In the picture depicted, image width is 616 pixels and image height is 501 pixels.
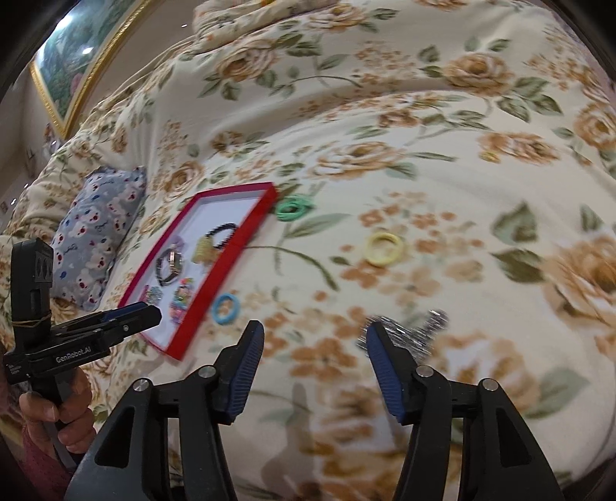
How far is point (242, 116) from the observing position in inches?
20.26

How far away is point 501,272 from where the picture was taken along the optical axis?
14.9 centimetres

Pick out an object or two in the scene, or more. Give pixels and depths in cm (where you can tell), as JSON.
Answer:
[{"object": "tray", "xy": [200, 301], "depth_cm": 25.3}, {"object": "blue patterned pillow", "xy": [96, 227]}, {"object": "glitter clip", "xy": [416, 332], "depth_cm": 15.4}]

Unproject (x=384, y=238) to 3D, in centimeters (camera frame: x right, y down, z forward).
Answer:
(7.2, -2.6, 22.8)

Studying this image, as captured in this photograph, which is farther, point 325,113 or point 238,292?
point 325,113

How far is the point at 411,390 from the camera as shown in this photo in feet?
0.228

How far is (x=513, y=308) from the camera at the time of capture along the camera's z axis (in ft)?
0.412

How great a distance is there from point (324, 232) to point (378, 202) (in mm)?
73

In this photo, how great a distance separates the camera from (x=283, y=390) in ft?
0.516

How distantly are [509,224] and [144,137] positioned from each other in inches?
38.27

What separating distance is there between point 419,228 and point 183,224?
0.424 metres

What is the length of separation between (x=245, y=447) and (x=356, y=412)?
0.090 m

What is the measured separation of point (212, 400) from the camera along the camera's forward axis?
6.5cm

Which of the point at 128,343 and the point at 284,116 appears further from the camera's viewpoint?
the point at 284,116

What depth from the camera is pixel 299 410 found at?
5.59 inches

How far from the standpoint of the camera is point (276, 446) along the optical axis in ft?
0.421

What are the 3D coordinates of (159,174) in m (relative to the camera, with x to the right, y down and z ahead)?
(-0.511, -0.301, 0.631)
